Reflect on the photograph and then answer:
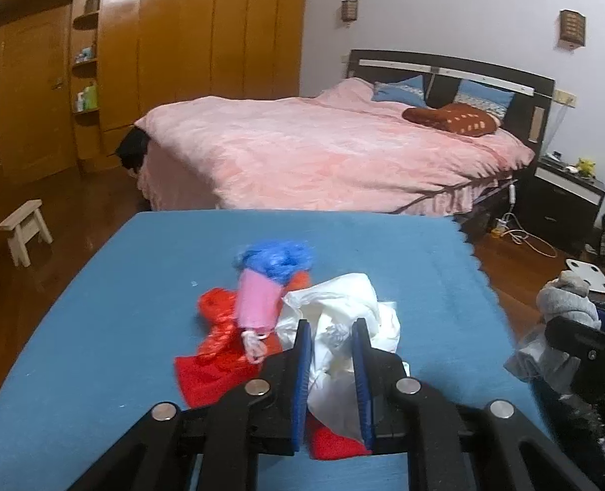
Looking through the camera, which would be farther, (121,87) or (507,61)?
(121,87)

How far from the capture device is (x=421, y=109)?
1.573 metres

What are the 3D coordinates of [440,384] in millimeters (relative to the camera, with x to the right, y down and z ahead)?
(124, 128, 240)

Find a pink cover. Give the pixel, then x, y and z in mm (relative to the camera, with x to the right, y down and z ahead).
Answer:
(331, 148), at (76, -271, 824)

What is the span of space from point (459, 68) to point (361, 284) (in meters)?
2.461

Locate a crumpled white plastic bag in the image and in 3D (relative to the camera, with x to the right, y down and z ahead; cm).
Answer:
[342,335], at (1.7, 3.9, 12.8)

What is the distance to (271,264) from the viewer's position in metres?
0.343

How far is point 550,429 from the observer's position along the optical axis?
0.552 feet

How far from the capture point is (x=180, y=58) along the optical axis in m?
2.418

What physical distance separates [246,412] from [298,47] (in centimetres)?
385.2

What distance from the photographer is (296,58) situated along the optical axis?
316.7 cm

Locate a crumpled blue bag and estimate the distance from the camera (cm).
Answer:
(276, 258), 34.9 cm

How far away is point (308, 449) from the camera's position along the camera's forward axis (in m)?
0.193

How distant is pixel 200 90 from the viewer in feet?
8.938

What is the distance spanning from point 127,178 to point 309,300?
263.6cm

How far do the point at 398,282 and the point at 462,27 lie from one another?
2.449 m

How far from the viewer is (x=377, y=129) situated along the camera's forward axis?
3.963 ft

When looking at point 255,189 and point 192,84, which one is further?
point 192,84

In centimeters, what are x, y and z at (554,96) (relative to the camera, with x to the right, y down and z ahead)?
(166.5, -103.0, 136.0)

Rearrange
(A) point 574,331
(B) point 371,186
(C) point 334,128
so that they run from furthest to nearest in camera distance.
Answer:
(C) point 334,128
(B) point 371,186
(A) point 574,331

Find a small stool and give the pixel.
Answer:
(25, 227)

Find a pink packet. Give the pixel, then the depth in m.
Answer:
(258,302), 0.261 m
